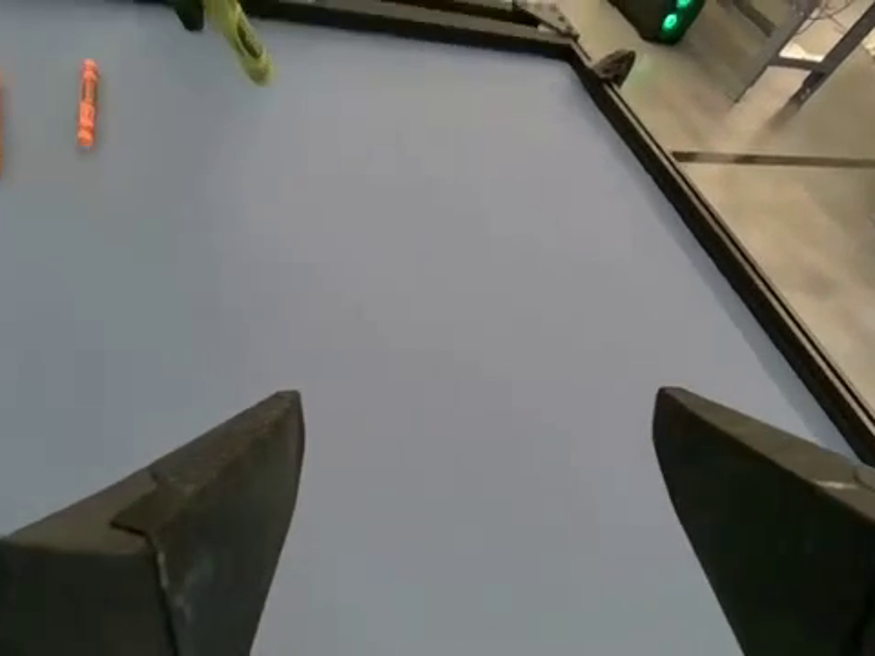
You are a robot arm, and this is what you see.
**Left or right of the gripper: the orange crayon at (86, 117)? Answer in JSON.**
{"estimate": "left"}

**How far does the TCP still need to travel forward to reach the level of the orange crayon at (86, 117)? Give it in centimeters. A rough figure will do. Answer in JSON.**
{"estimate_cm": 28}

